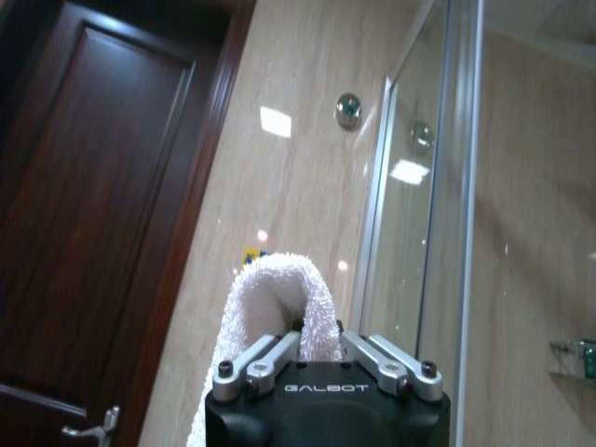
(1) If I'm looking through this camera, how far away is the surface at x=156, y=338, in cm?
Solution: 84.5
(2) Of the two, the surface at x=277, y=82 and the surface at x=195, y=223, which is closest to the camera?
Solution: surface at x=195, y=223
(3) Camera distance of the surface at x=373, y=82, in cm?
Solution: 112.6
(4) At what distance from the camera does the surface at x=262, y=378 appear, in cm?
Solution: 12.6
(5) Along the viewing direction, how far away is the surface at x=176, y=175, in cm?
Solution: 106.9
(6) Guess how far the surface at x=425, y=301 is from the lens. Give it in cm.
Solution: 55.7
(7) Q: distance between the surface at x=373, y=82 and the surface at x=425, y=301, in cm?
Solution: 76.3
